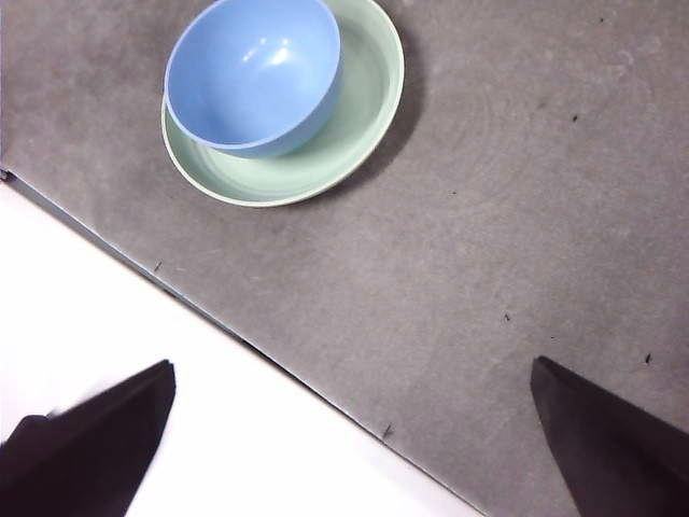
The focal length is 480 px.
Q1. L/R offset to the blue bowl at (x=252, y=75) from the tips, in meters? No need to be exact. Format: JSON Use signs: + is right.
A1. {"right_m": -0.08}

Q2. How much should the hand move up or down, in its own frame, to line up with the blue bowl, in meters? No need to be exact. Format: JSON Positive means up.
A2. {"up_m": 0.07}

Q3. Is 0.1 m more than the distance from the fingertips to the green plate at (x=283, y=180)? Format: JSON
A3. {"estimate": false}

Q4. Quick check: fingertips to the blue bowl, along the approach axis, how far, in meters? No need to be exact. Format: JSON
A4. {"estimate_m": 0.32}

